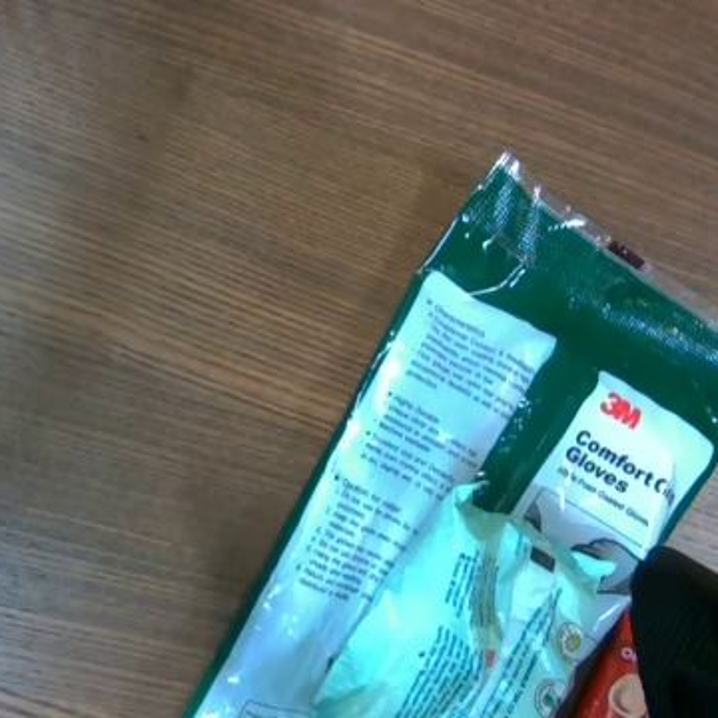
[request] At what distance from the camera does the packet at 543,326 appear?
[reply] 22.8 cm or so.
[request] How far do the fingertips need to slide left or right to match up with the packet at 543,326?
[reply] That's 8.8 cm right.
